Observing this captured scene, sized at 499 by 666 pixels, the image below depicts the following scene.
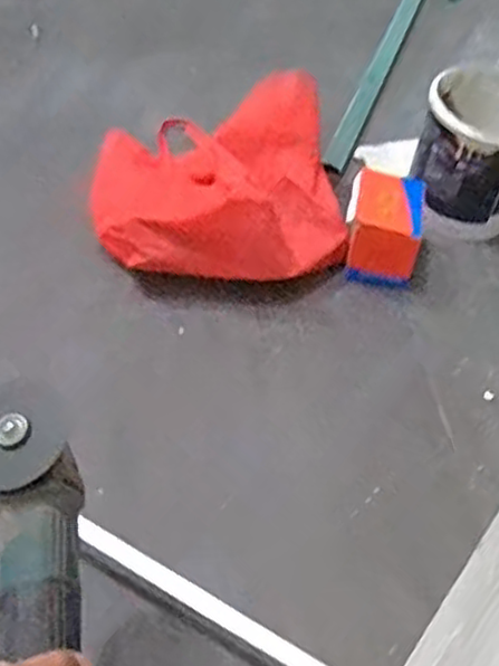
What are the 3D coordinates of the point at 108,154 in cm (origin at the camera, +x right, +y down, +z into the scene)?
(-20.8, -26.4, 115.5)

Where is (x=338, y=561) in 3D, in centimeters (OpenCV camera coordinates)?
(9.9, 25.3, 85.1)

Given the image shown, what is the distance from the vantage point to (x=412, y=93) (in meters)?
1.375

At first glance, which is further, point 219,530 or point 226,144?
point 226,144

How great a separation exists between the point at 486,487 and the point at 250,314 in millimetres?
376

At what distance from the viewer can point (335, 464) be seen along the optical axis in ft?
3.049

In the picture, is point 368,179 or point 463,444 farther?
point 368,179

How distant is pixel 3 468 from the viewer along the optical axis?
84.1cm

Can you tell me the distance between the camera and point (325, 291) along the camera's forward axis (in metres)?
1.066

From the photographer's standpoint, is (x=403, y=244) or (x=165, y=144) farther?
(x=165, y=144)

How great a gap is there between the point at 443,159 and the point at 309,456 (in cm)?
45.3

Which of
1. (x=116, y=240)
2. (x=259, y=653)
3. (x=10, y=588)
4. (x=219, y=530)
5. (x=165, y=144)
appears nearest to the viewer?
(x=10, y=588)

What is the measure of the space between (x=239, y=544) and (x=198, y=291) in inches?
14.12

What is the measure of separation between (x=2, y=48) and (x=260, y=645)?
1.164 meters

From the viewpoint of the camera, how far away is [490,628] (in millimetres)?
776

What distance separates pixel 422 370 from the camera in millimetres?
976

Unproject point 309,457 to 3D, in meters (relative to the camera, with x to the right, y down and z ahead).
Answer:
(0.073, 0.151, 0.933)

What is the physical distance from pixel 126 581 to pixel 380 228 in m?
0.551

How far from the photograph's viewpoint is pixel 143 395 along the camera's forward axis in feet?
3.157

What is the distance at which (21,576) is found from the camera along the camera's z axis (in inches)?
24.06

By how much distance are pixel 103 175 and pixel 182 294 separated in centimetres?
23.4

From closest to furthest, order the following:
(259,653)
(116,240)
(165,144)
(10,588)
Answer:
(10,588)
(259,653)
(116,240)
(165,144)

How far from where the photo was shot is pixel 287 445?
945 mm
